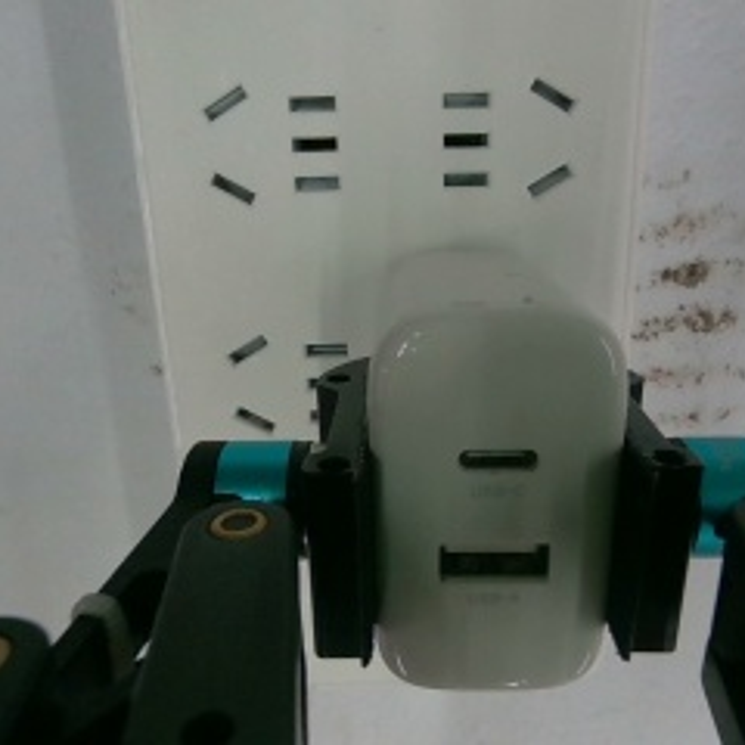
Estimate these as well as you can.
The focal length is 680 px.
Hey, how wide's the white USB charger? Answer in inches.
Answer:
1.2
How far from the camera would you say the strip is? Answer in inches.
Answer:
4.5
How far are the strip seen at (x=383, y=187) and the white USB charger seen at (x=492, y=513) from each other? Answer in inches.
Answer:
2.3
